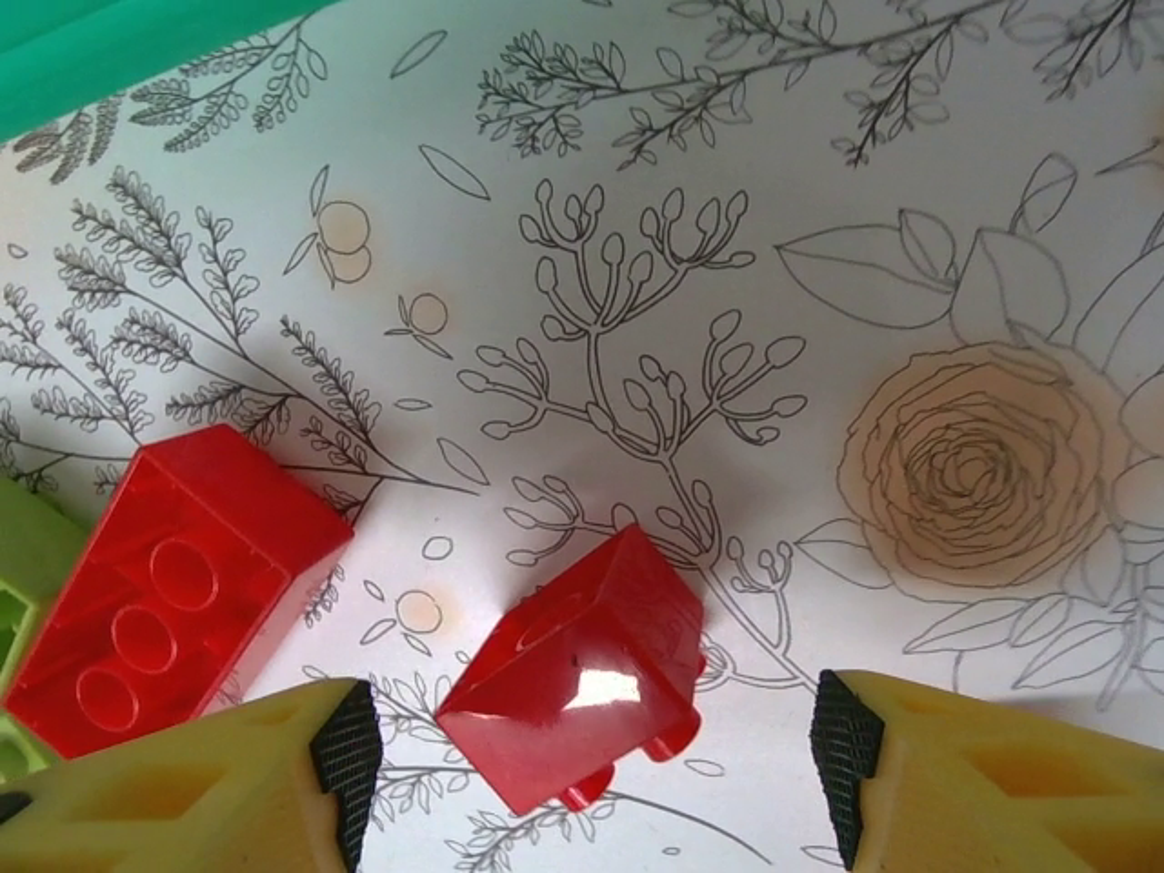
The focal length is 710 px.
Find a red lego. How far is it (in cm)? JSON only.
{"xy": [579, 681], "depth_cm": 9.2}
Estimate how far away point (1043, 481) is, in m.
0.104
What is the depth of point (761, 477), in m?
0.113
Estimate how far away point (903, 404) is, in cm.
10.6
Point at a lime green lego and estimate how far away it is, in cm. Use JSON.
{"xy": [42, 544], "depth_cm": 12.9}
